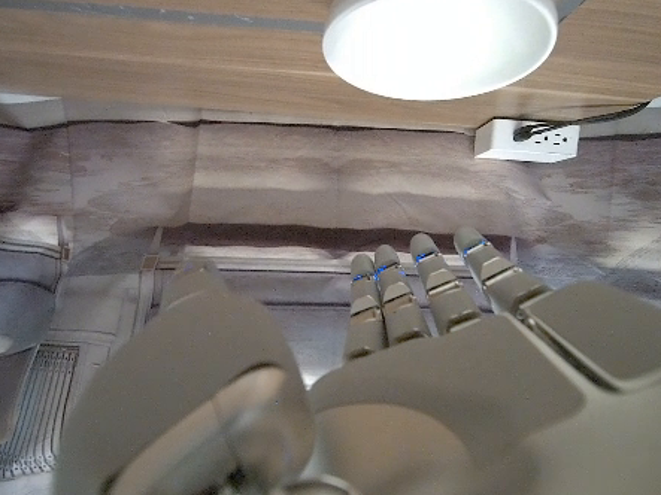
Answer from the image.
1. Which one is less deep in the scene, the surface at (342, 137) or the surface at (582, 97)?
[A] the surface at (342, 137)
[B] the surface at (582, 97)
[B]
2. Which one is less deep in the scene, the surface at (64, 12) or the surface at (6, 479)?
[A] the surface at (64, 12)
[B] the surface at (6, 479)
[A]
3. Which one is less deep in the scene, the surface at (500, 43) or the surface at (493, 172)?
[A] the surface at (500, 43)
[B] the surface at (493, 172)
[A]
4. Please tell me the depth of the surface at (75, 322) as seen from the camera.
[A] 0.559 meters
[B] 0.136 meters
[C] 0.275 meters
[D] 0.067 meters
[A]
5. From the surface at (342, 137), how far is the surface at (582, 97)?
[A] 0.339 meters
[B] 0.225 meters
[A]
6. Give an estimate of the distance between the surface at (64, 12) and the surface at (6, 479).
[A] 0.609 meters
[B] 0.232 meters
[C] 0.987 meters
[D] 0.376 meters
[A]
